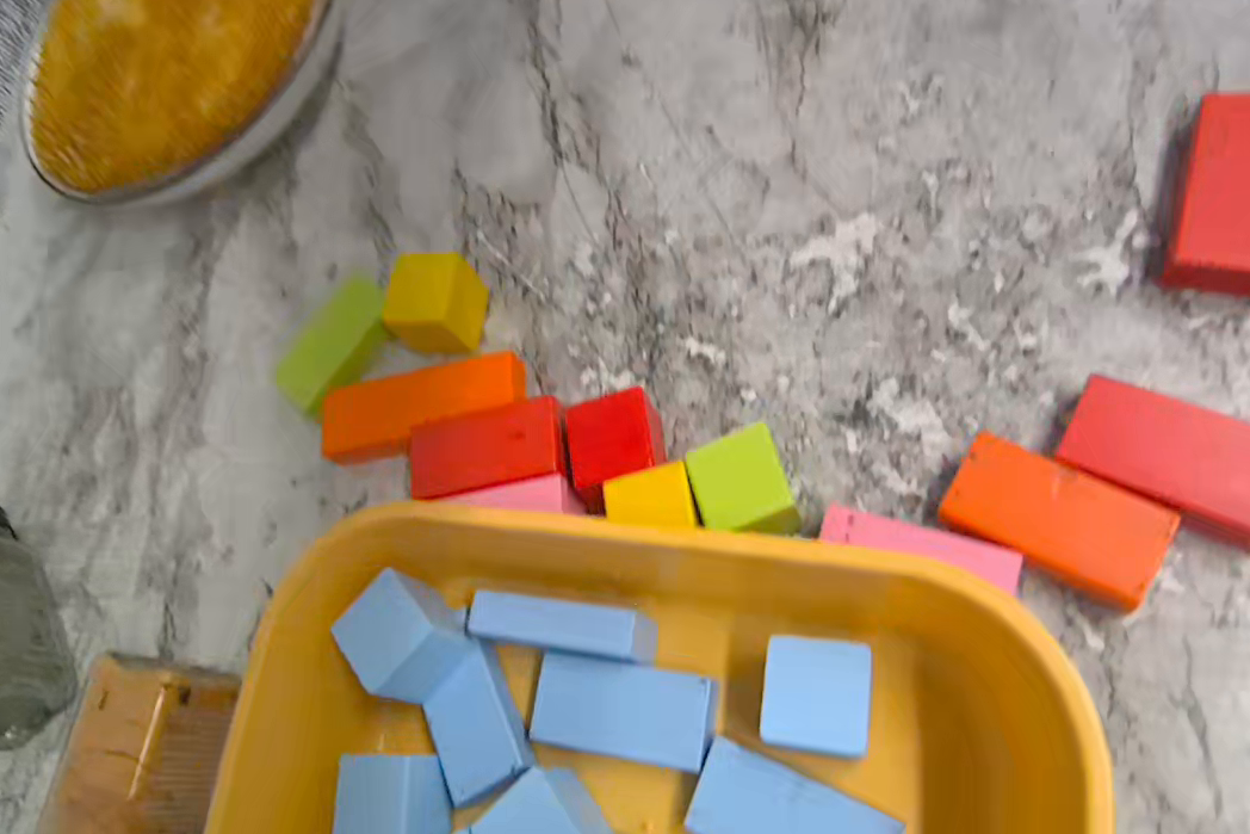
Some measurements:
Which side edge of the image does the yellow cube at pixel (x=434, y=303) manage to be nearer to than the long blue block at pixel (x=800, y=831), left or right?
left

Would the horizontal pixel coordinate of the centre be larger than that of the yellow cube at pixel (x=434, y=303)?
yes

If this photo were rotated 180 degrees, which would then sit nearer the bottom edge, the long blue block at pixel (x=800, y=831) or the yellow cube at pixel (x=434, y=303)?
the yellow cube

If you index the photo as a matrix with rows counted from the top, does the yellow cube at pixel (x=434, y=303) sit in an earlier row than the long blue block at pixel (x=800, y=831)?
yes

